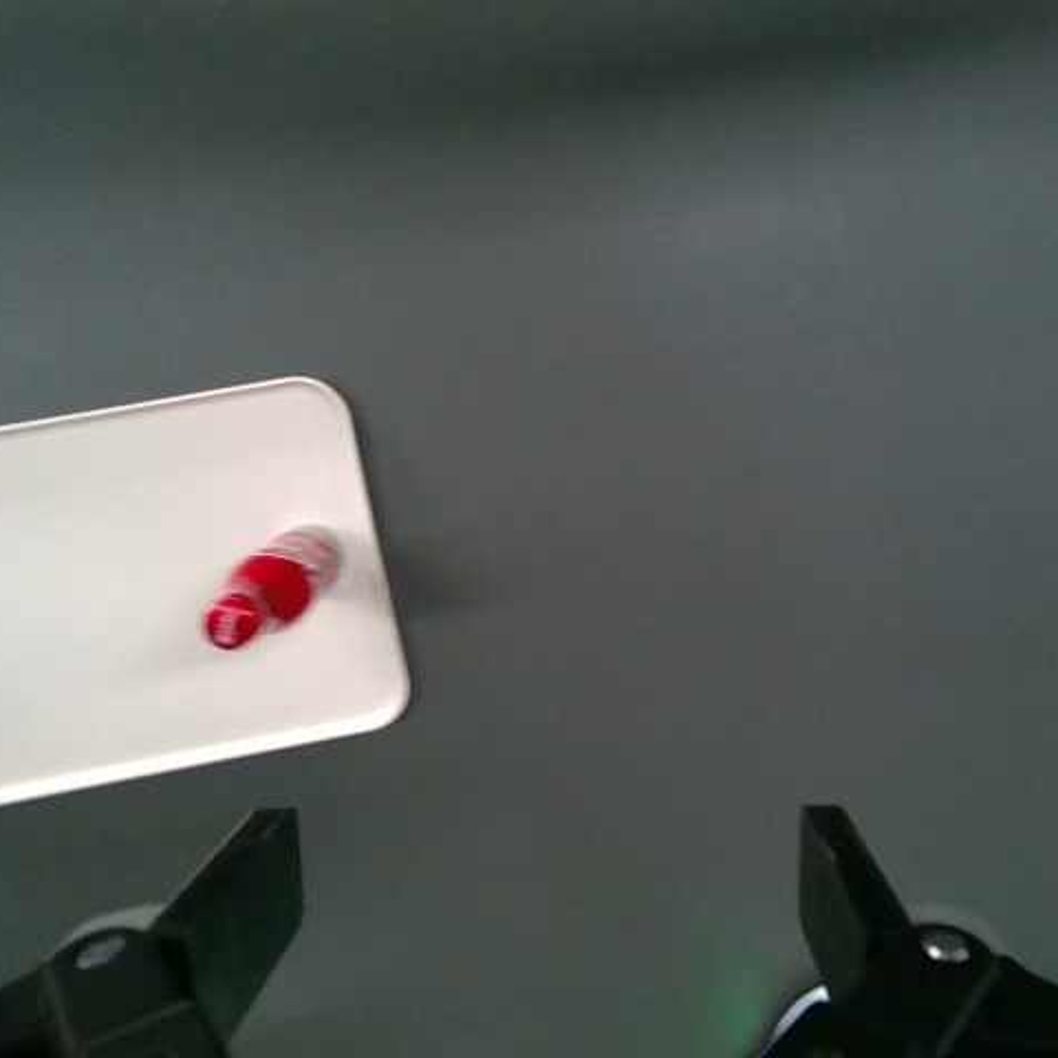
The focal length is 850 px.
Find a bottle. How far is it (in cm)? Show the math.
Location: (278, 583)
Edges: (243, 560), (299, 617)
Span in the image = √((299 − 243)² + (617 − 560)²) = 80 px
Actual span ≈ 4.6 cm
Distance from the camera = focal length × actual span / span in the image = 850 × 4.6 / 80 = 48.9 cm
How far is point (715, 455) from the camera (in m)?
0.635
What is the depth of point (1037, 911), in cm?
72.4
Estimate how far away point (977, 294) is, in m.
0.640
